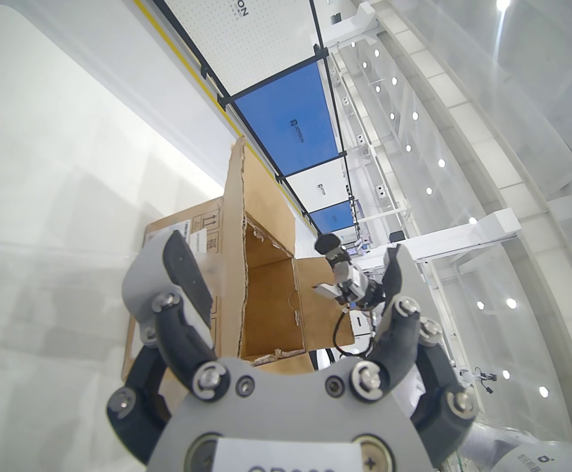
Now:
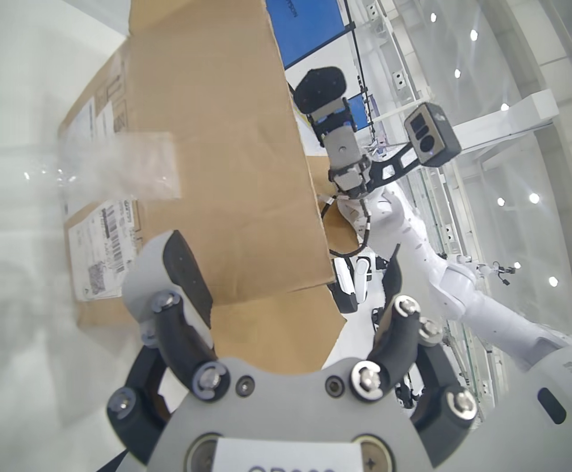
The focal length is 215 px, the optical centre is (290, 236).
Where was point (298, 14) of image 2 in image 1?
[304, 141]
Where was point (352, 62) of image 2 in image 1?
[342, 175]
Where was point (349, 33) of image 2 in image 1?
[342, 157]
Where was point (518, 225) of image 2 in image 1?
[500, 329]
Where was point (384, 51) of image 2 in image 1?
[369, 169]
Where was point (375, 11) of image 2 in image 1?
[362, 140]
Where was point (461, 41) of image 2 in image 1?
[431, 167]
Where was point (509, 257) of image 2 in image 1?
[496, 364]
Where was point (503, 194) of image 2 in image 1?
[481, 297]
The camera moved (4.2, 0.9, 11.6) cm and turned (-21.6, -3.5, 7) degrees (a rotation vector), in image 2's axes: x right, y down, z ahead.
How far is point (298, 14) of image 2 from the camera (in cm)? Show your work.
In image 1: (304, 141)
Lens distortion: too large to triangulate
Estimated depth ≈ 201.0 cm
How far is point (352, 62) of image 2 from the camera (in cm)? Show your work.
In image 1: (342, 175)
Lens distortion: too large to triangulate
Estimated depth ≈ 274.1 cm
